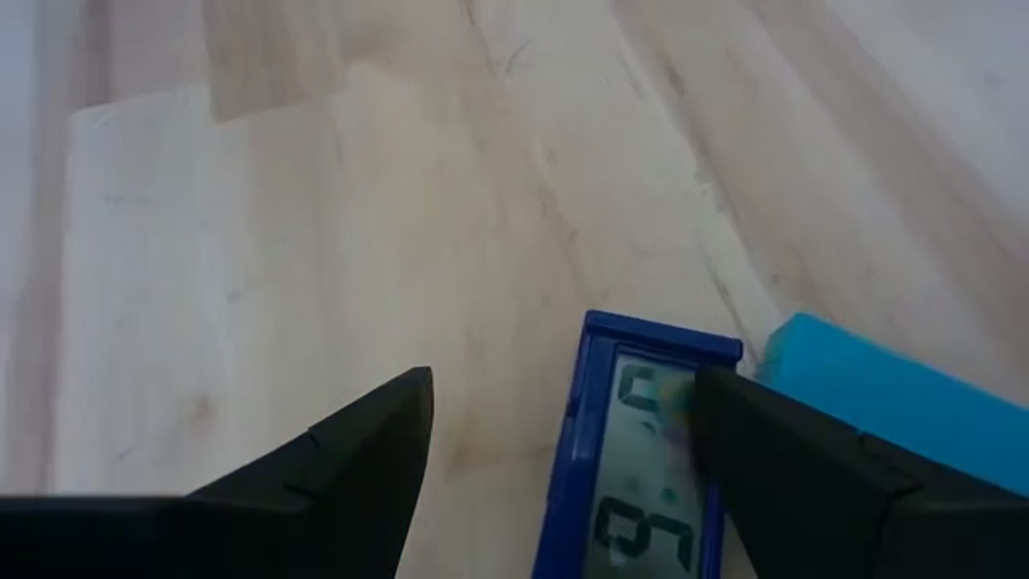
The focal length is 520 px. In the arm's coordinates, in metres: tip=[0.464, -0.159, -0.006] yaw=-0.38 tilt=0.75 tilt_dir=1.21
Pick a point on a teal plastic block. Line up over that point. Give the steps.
Teal plastic block: at (838, 372)
Where the gripper would land: (567, 385)
Gap right in the picture ≈ 0.053 m
Gap up in the picture ≈ 0.001 m
Picture right, in the arm's axes = (cos(yaw), sin(yaw)) = (cos(-0.38), sin(-0.38)) = (0.929, -0.371)
Picture up, in the arm's axes = (-sin(yaw), cos(yaw)) = (0.371, 0.929)
Move = gap right × picture right + gap up × picture up = 0.053 × (0.929, -0.371) + 0.001 × (0.371, 0.929) = (0.050, -0.019) m
Goal = tip + move = (0.464, -0.159) + (0.050, -0.019) = (0.514, -0.178) m
Length of the move = √(0.050² + (-0.019)²) = 0.053 m
Lined up before moving (within 0.02 m)? 0.053 ≥ 0.02, so no
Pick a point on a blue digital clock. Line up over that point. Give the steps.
Blue digital clock: at (634, 512)
Where the gripper would land: (567, 385)
Gap right in the picture ≈ 0.011 m
Gap up in the picture ≈ -0.025 m
Picture right, in the arm's axes = (cos(yaw), sin(yaw)) = (cos(-0.38), sin(-0.38)) = (0.929, -0.371)
Picture up, in the arm's axes = (-sin(yaw), cos(yaw)) = (0.371, 0.929)
Move = gap right × picture right + gap up × picture up = 0.011 × (0.929, -0.371) + (-0.025) × (0.371, 0.929) = (0.001, -0.027) m
Goal = tip + move = (0.464, -0.159) + (0.001, -0.027) = (0.465, -0.186) m
Length of the move = √(0.001² + (-0.027)²) = 0.027 m
Lined up before moving (within 0.02 m)? 0.027 ≥ 0.02, so no
